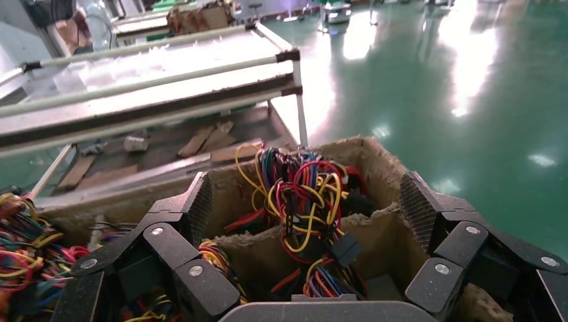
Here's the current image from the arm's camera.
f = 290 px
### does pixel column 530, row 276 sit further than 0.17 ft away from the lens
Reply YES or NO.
YES

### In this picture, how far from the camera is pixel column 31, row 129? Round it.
3 ft

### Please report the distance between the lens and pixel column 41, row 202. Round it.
4 ft

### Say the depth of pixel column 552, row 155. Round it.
5 ft

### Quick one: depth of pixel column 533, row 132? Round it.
6 ft

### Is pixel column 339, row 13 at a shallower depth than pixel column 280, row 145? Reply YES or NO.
NO

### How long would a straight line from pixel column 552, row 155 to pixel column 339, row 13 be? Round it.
14 ft

